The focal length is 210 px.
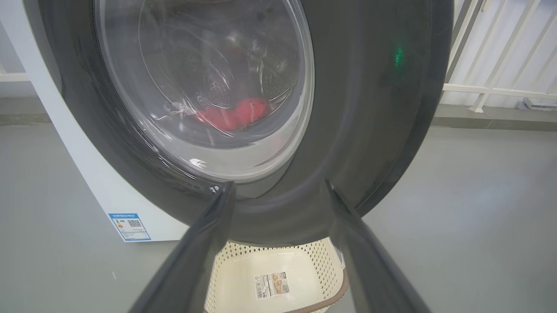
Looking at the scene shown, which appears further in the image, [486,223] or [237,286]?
[486,223]

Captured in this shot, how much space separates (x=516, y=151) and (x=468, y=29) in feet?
2.49

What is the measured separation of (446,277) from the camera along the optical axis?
0.56 meters

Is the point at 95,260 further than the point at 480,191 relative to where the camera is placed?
No

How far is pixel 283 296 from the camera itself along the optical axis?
0.49 m

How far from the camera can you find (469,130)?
1364 mm

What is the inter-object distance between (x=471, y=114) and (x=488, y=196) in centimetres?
83.3

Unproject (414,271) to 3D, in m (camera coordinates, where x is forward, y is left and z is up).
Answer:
(0.567, -0.366, -0.284)

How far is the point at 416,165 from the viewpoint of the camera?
0.99m

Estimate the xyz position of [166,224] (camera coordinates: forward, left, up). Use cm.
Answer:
(53.1, 28.5, -14.3)

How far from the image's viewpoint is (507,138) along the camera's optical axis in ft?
4.25

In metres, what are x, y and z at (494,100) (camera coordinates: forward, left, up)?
(1.411, -1.499, 0.472)

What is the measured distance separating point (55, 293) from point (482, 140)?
1.99 m

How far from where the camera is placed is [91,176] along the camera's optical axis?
0.43m

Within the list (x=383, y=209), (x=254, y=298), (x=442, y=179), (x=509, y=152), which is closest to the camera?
(x=254, y=298)

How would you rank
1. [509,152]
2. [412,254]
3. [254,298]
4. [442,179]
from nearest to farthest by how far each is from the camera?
[254,298]
[412,254]
[442,179]
[509,152]

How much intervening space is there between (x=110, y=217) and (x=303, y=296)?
50.3cm

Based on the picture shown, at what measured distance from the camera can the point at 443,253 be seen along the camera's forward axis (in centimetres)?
61.7

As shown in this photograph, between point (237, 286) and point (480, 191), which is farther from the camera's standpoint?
point (480, 191)

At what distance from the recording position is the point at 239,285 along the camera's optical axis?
1.683 feet

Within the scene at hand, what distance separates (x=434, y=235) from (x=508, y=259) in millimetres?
212

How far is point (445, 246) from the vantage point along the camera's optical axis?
637 mm

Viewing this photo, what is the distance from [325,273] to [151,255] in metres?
0.46
